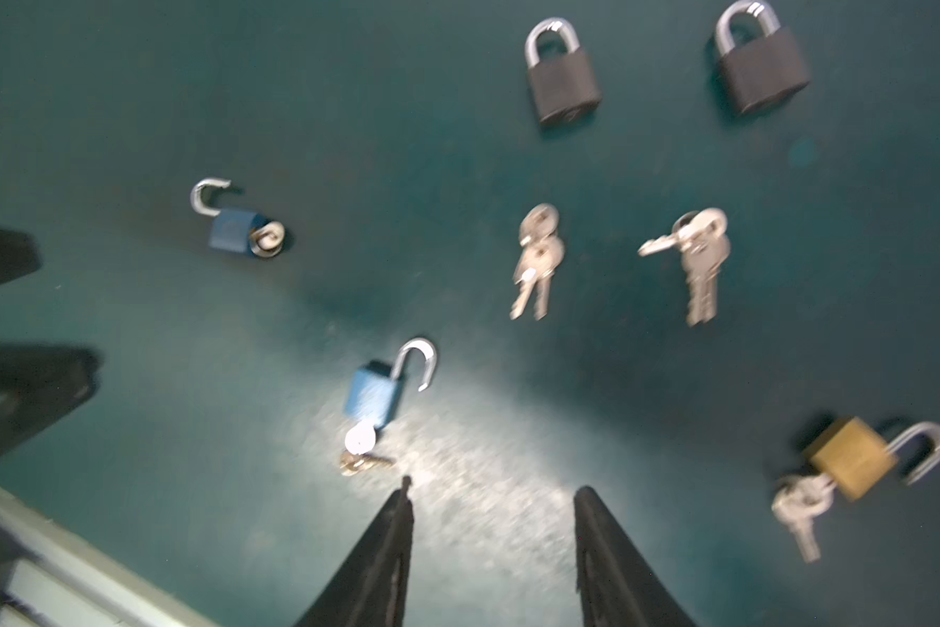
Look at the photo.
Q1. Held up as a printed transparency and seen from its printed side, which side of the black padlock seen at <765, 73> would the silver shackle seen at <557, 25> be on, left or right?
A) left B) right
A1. A) left

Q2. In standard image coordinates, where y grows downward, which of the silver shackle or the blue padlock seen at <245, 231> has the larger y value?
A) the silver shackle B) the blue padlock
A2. B) the blue padlock

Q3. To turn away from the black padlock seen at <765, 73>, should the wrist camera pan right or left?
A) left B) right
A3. A) left

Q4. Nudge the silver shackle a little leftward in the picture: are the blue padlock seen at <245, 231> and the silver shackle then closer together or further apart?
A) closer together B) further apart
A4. A) closer together

